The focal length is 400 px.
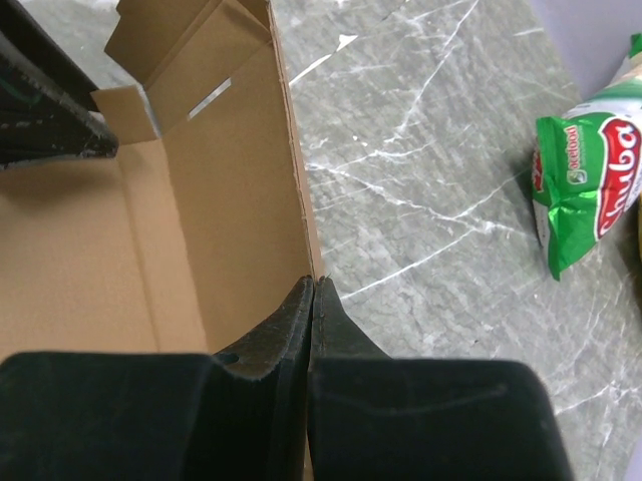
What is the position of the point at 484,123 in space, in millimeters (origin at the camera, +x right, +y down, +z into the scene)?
(169, -125, 427)

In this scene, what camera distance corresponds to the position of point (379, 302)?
34.0 centimetres

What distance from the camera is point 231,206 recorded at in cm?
21.5

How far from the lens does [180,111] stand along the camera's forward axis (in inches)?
9.38

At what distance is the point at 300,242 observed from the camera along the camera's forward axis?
17.4cm

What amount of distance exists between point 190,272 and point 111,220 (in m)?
0.06

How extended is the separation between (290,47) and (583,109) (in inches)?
12.24

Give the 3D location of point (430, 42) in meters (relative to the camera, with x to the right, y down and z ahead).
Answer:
(0.105, -0.201, 0.403)

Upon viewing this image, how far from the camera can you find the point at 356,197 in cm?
34.0

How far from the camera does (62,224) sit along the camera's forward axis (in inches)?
9.25

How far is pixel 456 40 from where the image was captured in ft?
1.38

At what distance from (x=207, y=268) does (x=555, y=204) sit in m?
0.34

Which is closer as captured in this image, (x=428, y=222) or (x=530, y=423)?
(x=530, y=423)

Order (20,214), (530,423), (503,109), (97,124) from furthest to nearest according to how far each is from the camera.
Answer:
1. (503,109)
2. (20,214)
3. (97,124)
4. (530,423)

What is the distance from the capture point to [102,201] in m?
0.25

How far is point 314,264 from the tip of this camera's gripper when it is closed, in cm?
0.9

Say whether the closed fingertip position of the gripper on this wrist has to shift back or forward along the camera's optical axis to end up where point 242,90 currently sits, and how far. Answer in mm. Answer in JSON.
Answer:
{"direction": "forward", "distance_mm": 44}

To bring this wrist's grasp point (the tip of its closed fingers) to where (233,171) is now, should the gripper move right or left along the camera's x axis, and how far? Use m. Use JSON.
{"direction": "left", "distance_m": 0.045}

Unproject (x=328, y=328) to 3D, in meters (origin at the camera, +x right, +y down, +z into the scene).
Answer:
(0.000, 0.021, 0.094)

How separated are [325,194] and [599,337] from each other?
0.41 metres

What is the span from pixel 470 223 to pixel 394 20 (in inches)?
8.47

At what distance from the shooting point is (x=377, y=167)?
1.162 ft

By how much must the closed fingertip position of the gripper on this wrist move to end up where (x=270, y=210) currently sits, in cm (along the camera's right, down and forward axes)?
(-2.2, -3.2, 4.0)

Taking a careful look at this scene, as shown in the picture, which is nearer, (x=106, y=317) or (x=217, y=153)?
(x=217, y=153)

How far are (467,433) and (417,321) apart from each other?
34.0 cm

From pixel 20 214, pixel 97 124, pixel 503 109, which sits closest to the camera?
pixel 97 124
